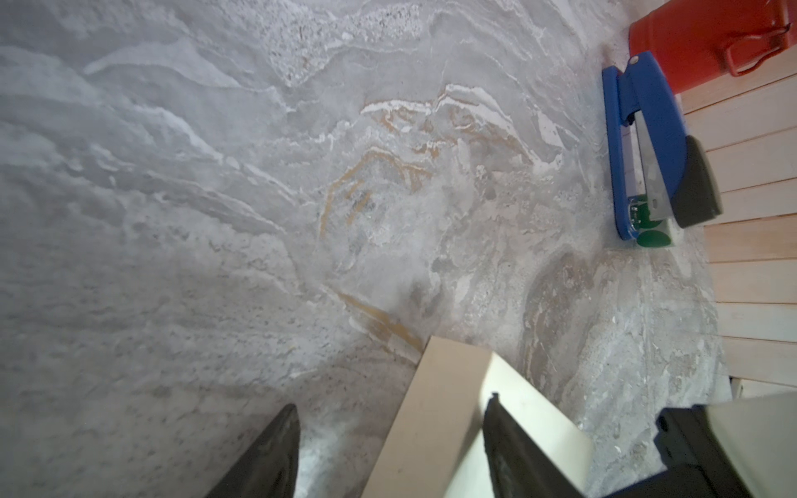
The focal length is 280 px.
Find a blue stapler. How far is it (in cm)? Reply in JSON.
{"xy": [682, 196], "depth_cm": 22.6}
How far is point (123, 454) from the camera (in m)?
0.075
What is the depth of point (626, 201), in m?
0.255
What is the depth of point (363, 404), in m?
0.112
